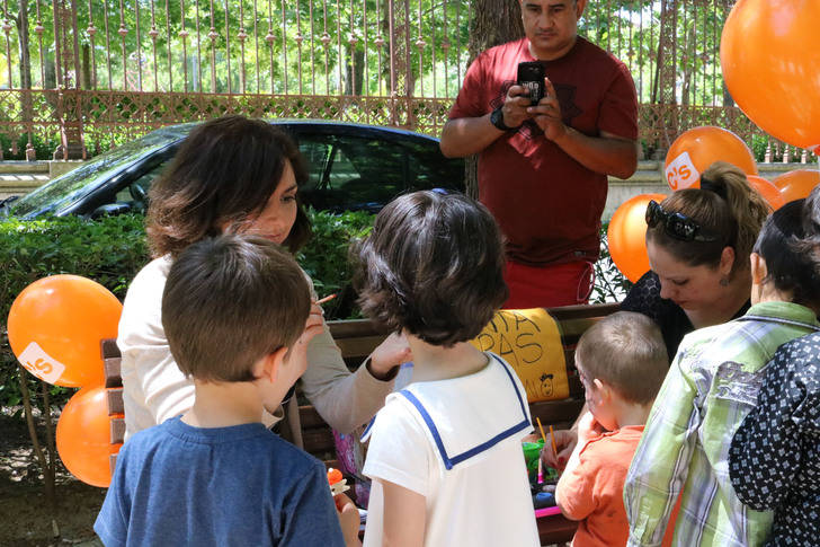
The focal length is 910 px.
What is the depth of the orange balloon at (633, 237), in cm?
395.9
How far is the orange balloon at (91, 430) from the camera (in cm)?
288.5
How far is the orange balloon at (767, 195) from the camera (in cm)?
372.3
